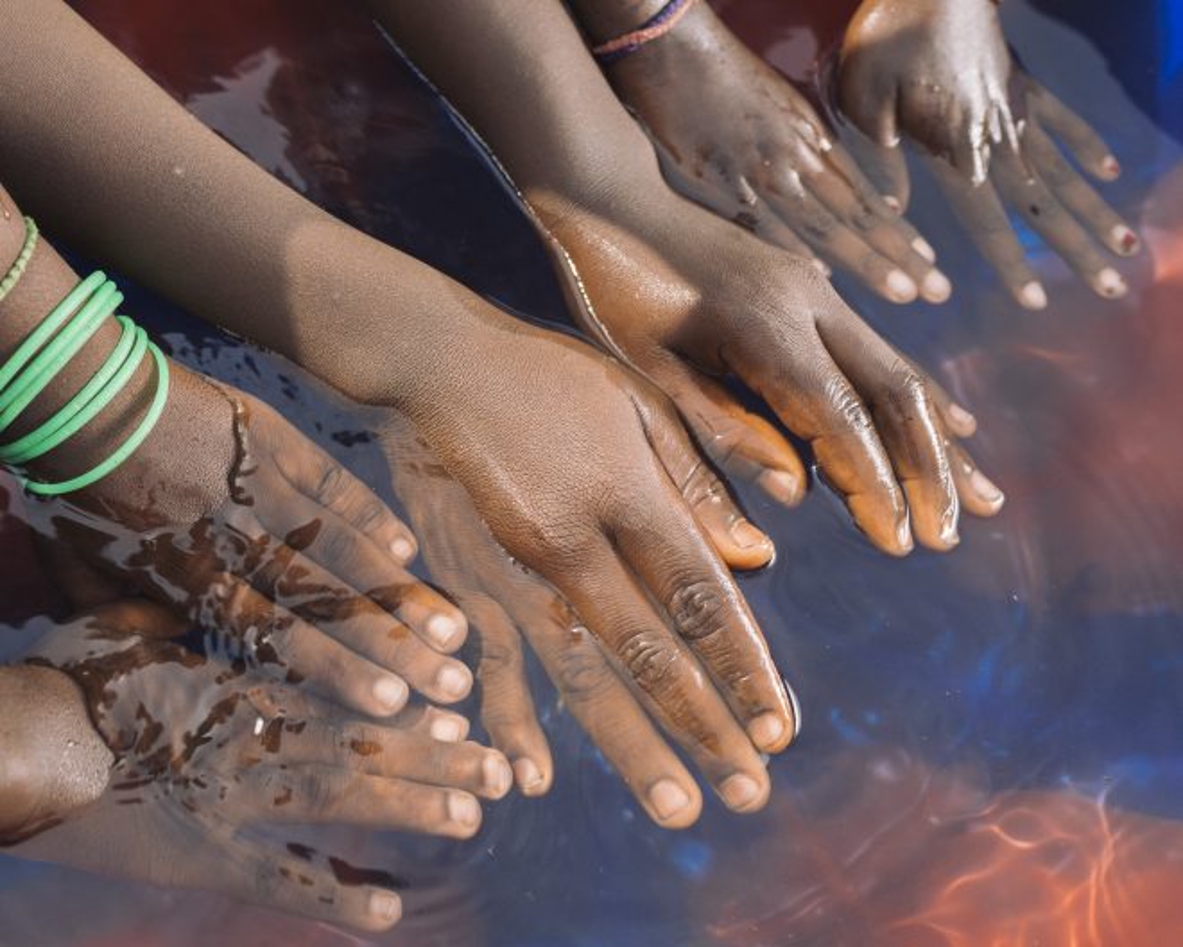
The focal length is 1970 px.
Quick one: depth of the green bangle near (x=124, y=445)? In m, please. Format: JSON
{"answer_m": 0.567}
